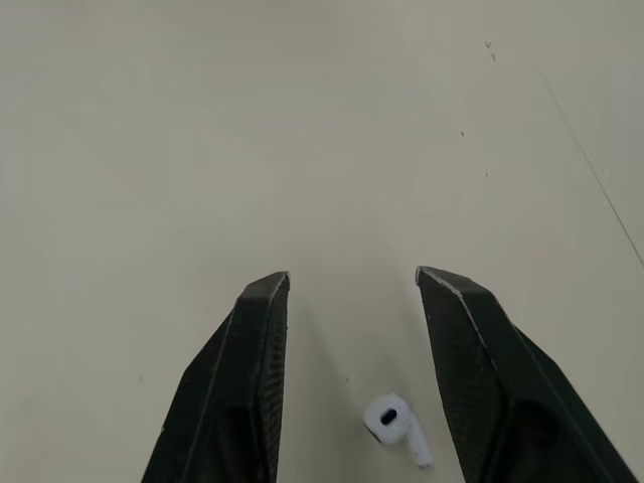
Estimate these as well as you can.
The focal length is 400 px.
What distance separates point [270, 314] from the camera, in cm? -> I'd say 7.4 cm.
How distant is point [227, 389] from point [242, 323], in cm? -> Roughly 1.3 cm.
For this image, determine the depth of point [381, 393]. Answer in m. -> About 0.118 m from the camera.
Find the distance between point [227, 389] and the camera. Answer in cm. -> The camera is 6.1 cm from point [227, 389].
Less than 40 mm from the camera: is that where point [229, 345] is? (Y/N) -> N
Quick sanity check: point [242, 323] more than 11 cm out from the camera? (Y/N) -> N
